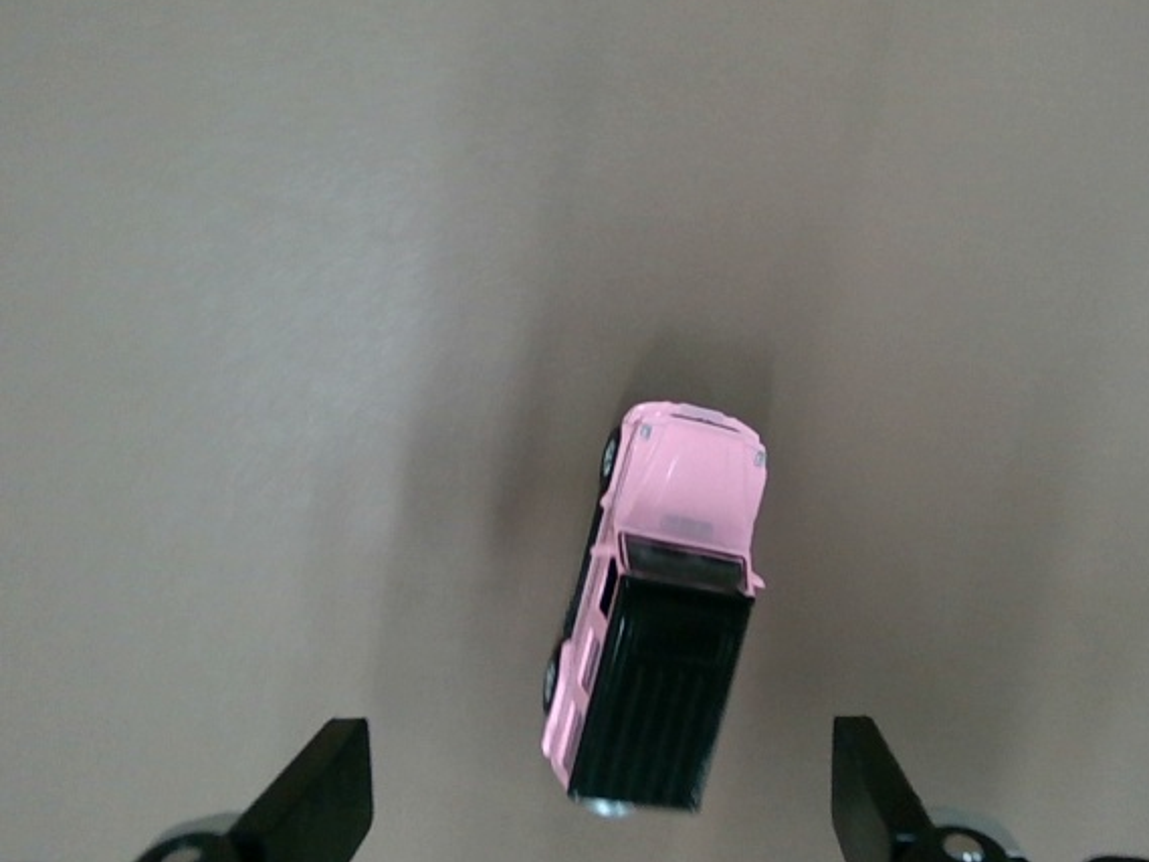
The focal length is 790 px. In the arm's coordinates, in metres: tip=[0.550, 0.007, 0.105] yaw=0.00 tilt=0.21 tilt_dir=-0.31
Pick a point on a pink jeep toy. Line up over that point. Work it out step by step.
Pink jeep toy: at (643, 659)
Where the gripper would land: (558, 565)
Gap right in the picture: about 0.021 m
Gap up in the picture: about -0.014 m
Picture right, in the arm's axes = (cos(yaw), sin(yaw)) = (cos(0.00), sin(0.00)) = (1.000, 0.000)
Picture up, in the arm's axes = (-sin(yaw), cos(yaw)) = (0.000, 1.000)
Move = gap right * picture right + gap up * picture up = 0.021 * (1.000, 0.000) + (-0.014) * (0.000, 1.000) = (0.021, -0.014) m
Goal = tip + move = (0.550, 0.007) + (0.021, -0.014) = (0.571, -0.007) m
Length of the move = sqrt(0.021^2 + (-0.014)^2) = 0.025 m
Already lined up (within 0.02 m)? 0.025 >= 0.02, so no
